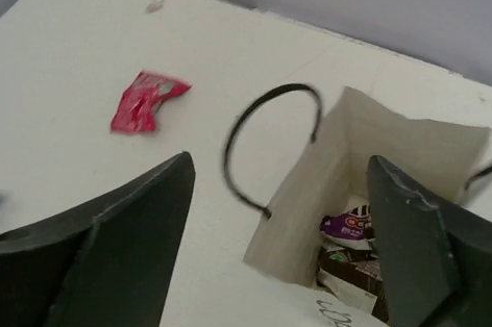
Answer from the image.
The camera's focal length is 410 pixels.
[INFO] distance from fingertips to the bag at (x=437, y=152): 0.159m.
